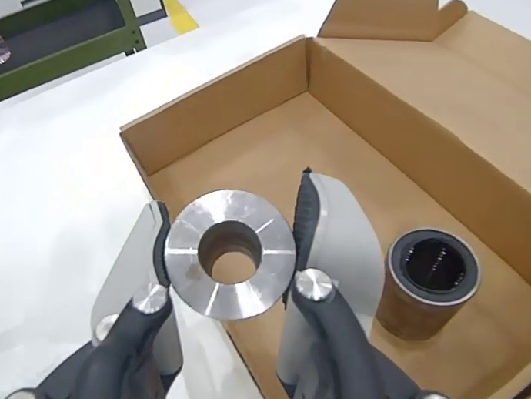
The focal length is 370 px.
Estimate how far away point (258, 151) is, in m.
0.378
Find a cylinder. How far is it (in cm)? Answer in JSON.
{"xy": [433, 270], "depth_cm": 23.5}
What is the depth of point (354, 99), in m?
0.349
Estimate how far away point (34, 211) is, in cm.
39.2
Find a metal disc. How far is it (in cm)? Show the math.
Pixel: (255, 219)
Opposite edges: (165, 255), (295, 255)
Size in the image = 295 − 165 = 130 px
Physical size ≈ 3.7 cm
Depth = focal length × physical size / size in the image = 370 × 3.7 / 130 = 10.5 cm
